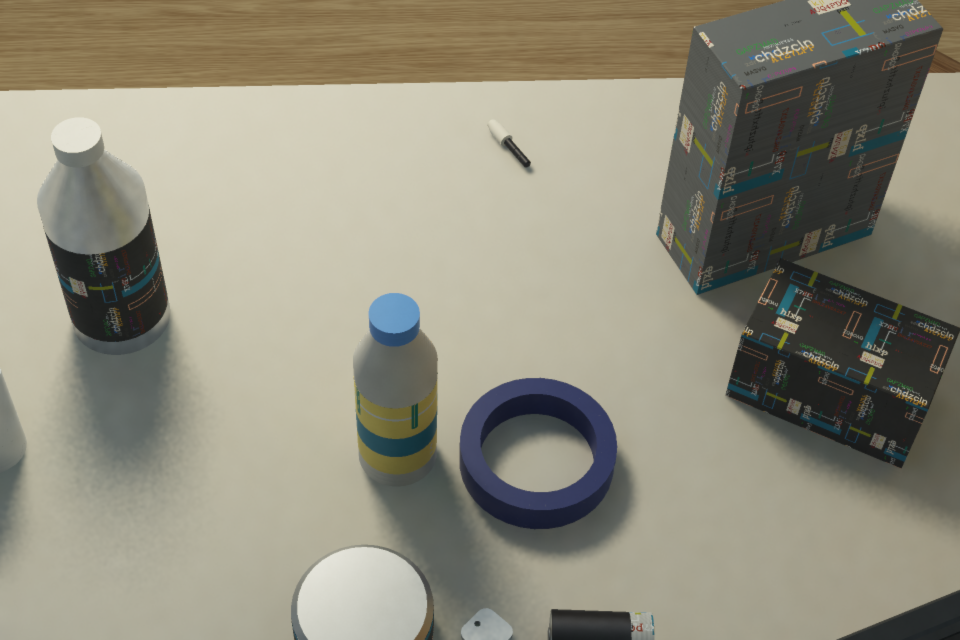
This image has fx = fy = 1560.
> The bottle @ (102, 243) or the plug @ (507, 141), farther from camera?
The plug.
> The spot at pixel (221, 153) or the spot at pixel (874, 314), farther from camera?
The spot at pixel (221, 153).
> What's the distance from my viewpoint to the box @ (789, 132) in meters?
1.013m.
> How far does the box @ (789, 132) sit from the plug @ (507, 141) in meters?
0.257m.
